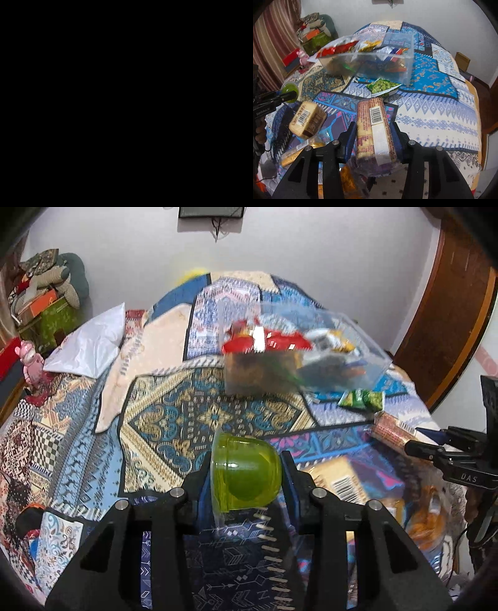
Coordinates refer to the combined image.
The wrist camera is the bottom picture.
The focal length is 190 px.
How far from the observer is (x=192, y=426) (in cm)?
20.7

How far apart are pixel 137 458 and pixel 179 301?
0.470 m

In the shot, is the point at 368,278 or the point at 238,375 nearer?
the point at 238,375

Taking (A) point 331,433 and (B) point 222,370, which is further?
(B) point 222,370

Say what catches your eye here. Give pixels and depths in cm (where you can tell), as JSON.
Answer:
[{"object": "clear plastic bin", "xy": [299, 359]}, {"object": "white pillow", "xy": [91, 346], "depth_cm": 51.8}, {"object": "wooden door", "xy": [448, 315]}, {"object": "green jelly cup", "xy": [244, 477], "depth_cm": 9.8}]

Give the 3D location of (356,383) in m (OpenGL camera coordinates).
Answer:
(0.164, 0.038, -0.262)

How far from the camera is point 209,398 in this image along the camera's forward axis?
9.22 inches

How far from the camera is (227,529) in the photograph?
0.443 ft

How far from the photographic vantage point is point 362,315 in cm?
139.6

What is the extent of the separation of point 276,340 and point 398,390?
29.7 centimetres

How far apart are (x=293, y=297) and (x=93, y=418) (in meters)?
0.587

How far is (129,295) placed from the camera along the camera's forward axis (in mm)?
1012

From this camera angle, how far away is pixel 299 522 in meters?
0.062

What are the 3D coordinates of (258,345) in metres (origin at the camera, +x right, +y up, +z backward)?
(0.009, 0.060, -0.179)

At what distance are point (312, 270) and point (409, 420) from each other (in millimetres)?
1339

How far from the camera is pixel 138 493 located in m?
0.145

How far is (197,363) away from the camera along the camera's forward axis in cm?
27.6

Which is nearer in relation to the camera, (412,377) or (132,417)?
(132,417)
